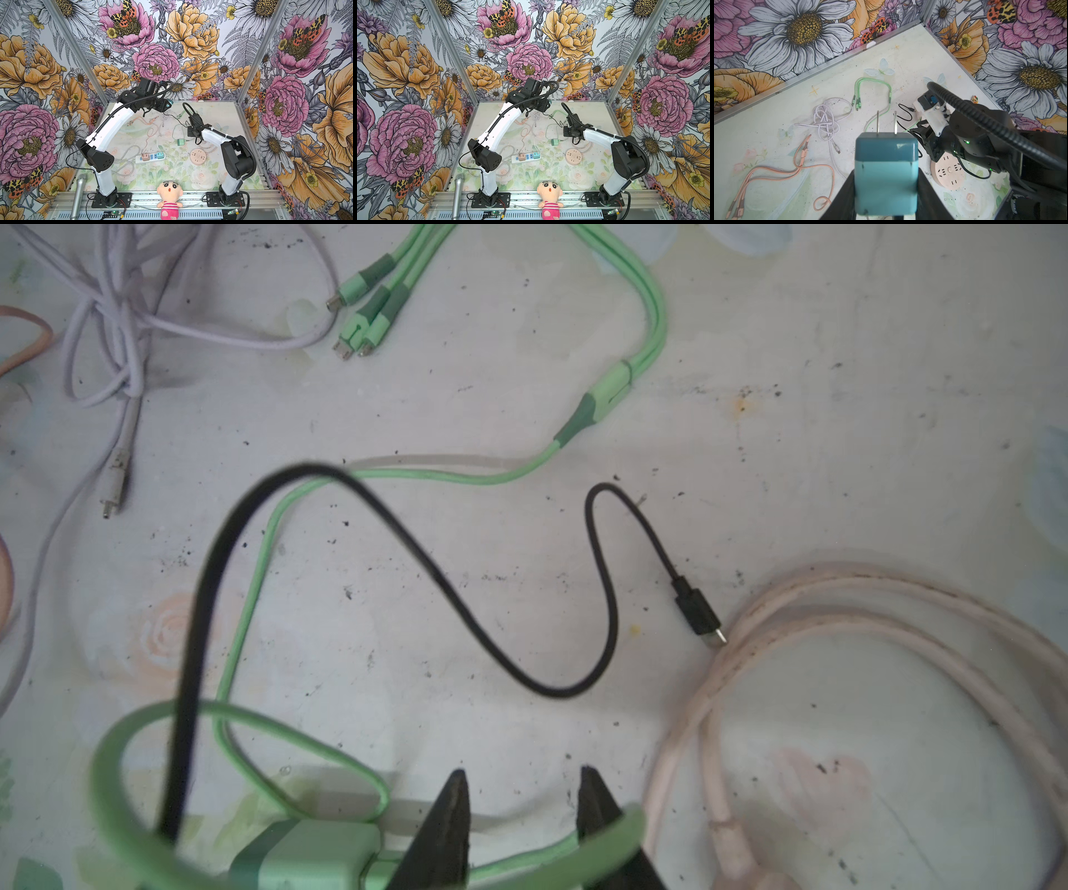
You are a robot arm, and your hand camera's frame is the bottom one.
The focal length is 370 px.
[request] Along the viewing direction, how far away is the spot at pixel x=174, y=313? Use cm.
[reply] 20.0 centimetres.
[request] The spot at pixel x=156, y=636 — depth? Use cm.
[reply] 17.8 centimetres.
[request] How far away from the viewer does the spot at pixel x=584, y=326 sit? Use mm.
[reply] 173 millimetres.
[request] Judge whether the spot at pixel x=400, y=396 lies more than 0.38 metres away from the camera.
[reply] No.
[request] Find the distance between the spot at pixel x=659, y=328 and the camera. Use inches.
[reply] 6.5 inches.
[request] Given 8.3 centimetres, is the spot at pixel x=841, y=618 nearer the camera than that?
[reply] No.
